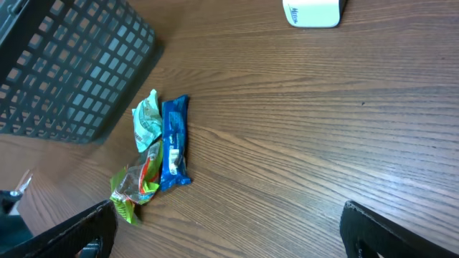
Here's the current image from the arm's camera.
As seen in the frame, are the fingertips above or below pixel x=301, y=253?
above
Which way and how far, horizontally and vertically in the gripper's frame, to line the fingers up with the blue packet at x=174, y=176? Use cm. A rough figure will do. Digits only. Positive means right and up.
[-9, -18]
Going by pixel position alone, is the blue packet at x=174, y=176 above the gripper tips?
yes
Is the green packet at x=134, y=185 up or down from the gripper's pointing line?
down
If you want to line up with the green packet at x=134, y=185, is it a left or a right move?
left
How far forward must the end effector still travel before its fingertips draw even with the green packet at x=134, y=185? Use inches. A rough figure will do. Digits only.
10
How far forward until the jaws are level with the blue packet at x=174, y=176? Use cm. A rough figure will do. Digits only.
26
